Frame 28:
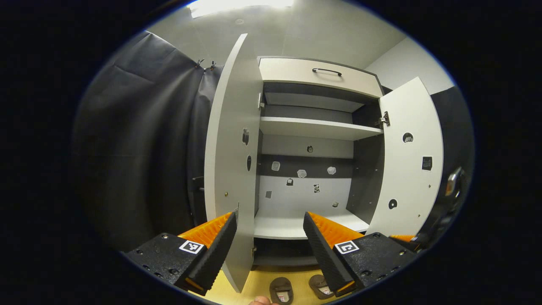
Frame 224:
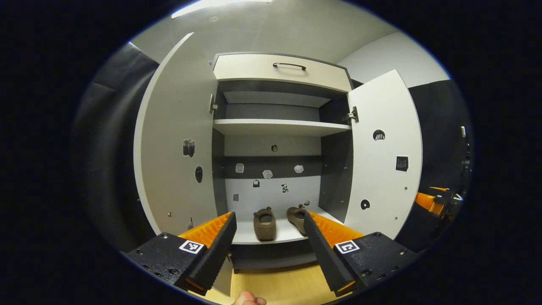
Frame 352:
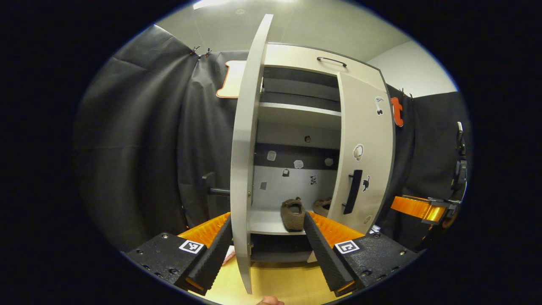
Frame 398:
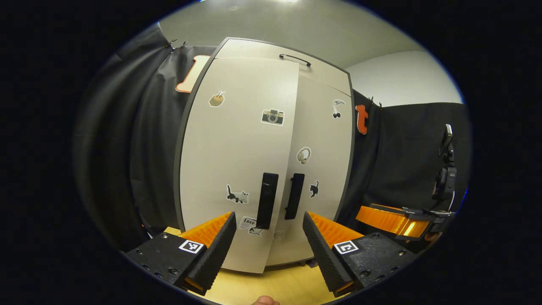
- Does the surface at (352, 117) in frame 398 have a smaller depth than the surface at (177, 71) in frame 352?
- yes
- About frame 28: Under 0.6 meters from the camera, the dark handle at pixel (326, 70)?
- yes
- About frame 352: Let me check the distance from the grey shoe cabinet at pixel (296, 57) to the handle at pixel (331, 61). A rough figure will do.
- ~0.14 meters
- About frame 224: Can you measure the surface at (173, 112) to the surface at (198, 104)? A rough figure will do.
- ~0.11 meters
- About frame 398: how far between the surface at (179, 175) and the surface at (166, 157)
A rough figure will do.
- ~0.47 meters
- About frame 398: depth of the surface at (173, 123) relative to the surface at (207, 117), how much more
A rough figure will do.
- ~0.32 meters
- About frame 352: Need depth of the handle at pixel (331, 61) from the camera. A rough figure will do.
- ~0.35 meters
